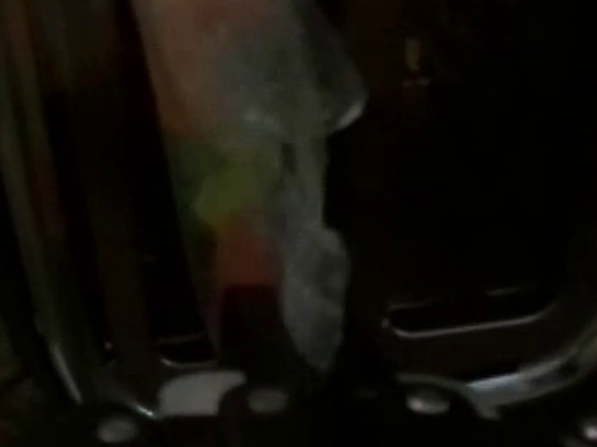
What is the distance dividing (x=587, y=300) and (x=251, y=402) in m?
0.124

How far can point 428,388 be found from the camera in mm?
136

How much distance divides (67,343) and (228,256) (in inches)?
2.34

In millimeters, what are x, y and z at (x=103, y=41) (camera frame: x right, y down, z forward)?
(-33, -31, 177)

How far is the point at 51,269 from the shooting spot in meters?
0.197

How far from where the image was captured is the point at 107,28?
17.6 centimetres

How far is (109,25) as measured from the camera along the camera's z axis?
176 mm

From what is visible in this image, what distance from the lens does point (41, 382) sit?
216 millimetres

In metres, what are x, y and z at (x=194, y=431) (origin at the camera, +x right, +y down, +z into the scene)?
(-0.013, 0.026, 0.130)

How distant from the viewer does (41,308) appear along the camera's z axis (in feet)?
0.665

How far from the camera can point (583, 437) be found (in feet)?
0.415

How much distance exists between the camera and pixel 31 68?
0.176 metres

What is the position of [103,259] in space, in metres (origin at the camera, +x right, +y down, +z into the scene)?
(-0.037, 0.007, 0.201)

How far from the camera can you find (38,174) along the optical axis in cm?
18.6

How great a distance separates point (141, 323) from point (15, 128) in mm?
51

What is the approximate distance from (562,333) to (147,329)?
0.288 ft
